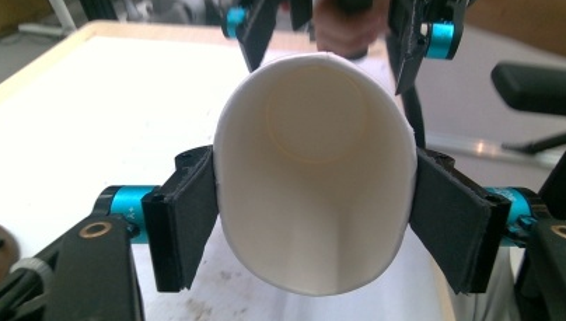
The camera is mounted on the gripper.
Pick the nearer of the cup seen at <315, 178> and the spot at pixel <470, 159>.
Answer: The cup seen at <315, 178>
Pick the nearer of the spot at pixel <143, 80> and the spot at pixel <83, 117>.
Answer: The spot at pixel <83, 117>
Pick the nearer of the spot at pixel <507, 111> and the spot at pixel <247, 219>.
Answer: The spot at pixel <247, 219>
How far does the spot at pixel <486, 118> lie from the point of view of this shot? Don't use digits.
Answer: Fifty-four inches
